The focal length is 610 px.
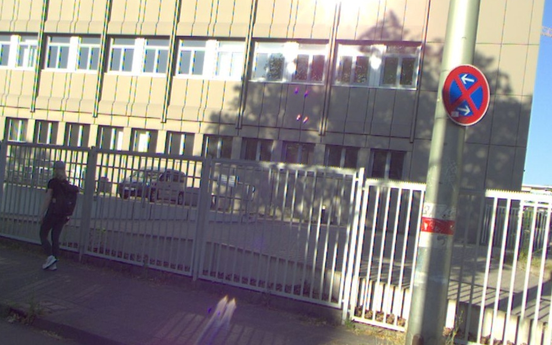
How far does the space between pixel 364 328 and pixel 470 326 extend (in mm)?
1299

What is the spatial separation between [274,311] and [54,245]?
3736 millimetres

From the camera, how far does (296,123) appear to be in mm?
32681

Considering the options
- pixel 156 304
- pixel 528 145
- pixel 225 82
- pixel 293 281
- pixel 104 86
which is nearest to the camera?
pixel 156 304

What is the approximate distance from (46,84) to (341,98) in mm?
18830

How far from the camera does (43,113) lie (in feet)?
125

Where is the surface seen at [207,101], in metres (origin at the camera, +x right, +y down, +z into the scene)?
(-3.86, -3.82, 34.57)

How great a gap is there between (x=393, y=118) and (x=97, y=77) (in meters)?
17.8

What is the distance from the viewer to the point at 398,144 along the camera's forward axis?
1218 inches

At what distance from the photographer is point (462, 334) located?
7.63m

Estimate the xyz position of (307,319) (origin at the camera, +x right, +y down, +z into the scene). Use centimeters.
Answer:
(41, 187, 802)

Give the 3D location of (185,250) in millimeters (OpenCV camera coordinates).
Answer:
(-1516, 1259, 10086)

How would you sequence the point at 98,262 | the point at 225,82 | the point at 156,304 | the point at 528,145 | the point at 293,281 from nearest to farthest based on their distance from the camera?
the point at 156,304 < the point at 293,281 < the point at 98,262 < the point at 528,145 < the point at 225,82

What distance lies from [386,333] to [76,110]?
33.0 meters

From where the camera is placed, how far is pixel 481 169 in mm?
29572

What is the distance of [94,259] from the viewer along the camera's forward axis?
10358 millimetres

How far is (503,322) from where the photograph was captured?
24.7ft

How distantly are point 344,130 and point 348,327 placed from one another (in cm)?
2441

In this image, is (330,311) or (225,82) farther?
(225,82)

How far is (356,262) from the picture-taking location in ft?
26.2

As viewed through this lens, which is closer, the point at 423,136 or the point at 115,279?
the point at 115,279

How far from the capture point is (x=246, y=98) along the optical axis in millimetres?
33856

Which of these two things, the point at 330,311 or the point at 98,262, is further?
the point at 98,262
